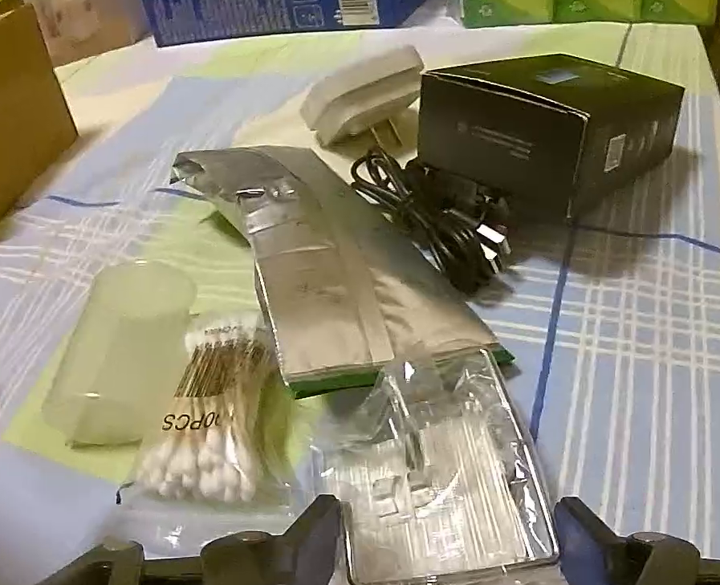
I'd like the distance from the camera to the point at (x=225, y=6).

About 53.8 centimetres

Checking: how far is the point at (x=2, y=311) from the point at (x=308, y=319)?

About 22.1 centimetres

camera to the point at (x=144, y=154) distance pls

About 40.1 centimetres

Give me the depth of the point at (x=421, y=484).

About 14.2 centimetres

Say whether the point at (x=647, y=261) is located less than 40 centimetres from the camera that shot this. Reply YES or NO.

YES

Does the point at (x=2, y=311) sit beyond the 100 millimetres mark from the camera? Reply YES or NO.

YES

